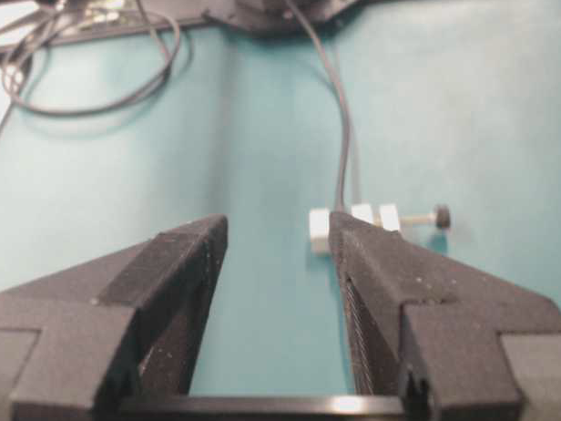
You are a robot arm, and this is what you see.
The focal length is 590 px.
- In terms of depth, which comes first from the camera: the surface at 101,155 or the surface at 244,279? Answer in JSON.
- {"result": "surface at 244,279"}
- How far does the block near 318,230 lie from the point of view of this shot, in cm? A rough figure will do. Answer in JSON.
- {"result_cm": 43}
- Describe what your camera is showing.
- My two dark gripper fingers are open over a pale blue-green surface, with a small white segmented object between and beyond them and cables towards the top.
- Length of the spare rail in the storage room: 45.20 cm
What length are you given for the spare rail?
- 45.20 cm
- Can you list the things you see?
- I see two dark gripper fingers, a small white object with a dark knob-like end, some cables and a pale blue-green surface.
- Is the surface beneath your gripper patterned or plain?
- It looks plain, with a smooth pale blue-green colour and no obvious pattern.
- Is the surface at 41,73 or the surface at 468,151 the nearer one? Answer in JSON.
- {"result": "surface at 468,151"}
